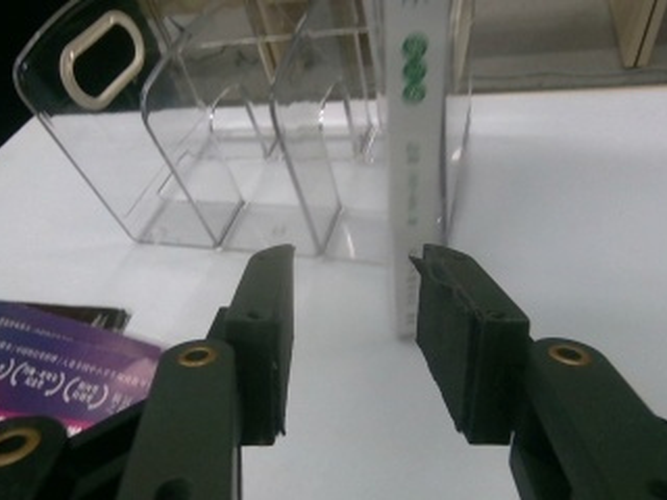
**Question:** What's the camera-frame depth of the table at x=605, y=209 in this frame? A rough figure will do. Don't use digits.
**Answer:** Eleven inches

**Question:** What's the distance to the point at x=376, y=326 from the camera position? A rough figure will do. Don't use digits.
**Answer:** Ten inches

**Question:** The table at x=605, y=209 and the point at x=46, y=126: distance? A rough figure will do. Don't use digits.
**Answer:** Fourteen inches

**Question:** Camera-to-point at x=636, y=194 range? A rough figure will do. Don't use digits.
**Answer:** Eleven inches

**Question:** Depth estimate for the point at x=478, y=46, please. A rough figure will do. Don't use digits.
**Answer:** Sixty-eight inches

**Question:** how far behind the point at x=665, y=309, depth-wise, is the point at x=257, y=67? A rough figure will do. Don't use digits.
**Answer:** Five inches

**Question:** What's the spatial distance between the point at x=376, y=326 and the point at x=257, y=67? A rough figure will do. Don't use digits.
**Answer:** Nine inches

